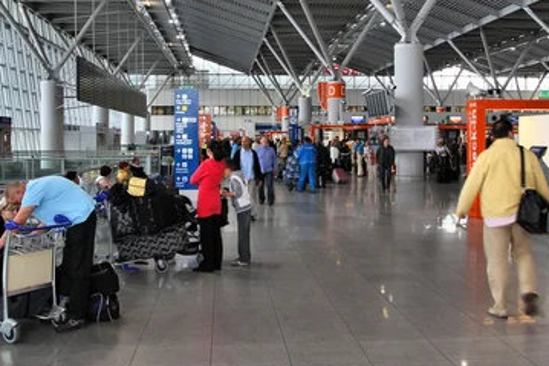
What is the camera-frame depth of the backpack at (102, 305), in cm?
606.2
